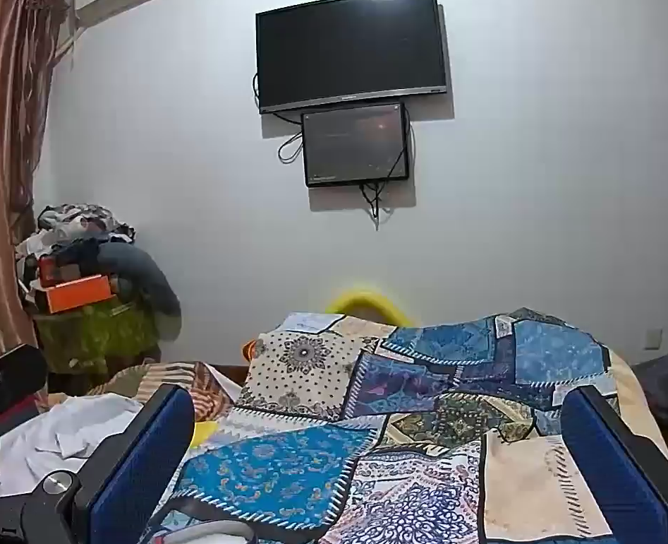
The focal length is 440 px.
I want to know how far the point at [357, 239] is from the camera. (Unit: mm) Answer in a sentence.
The point at [357, 239] has a depth from the camera of 1708 mm.
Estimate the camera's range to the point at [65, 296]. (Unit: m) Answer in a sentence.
The distance between the lens and the point at [65, 296] is 1.488 m.
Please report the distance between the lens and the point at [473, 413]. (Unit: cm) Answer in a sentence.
Measured from the camera, the point at [473, 413] is 64.1 cm away.
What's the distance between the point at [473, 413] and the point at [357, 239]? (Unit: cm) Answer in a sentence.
From the point at [473, 413] to the point at [357, 239] it is 113.1 cm.
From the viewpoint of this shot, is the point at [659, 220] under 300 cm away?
Yes
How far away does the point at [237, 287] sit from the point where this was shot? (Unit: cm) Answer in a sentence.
The point at [237, 287] sits 187.1 cm from the camera.
